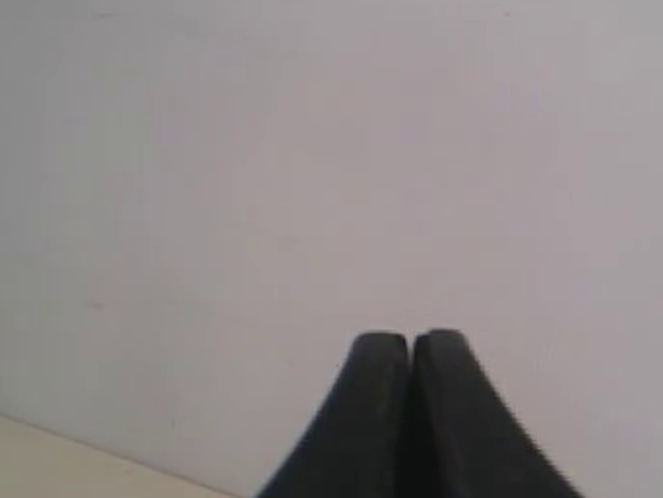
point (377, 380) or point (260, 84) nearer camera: point (377, 380)
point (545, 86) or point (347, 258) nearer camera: point (545, 86)
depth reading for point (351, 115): 678 millimeters
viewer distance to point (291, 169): 709 millimeters
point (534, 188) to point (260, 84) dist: 214 millimeters
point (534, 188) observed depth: 641 millimeters
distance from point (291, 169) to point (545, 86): 200 millimeters
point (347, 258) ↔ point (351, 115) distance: 107 millimeters
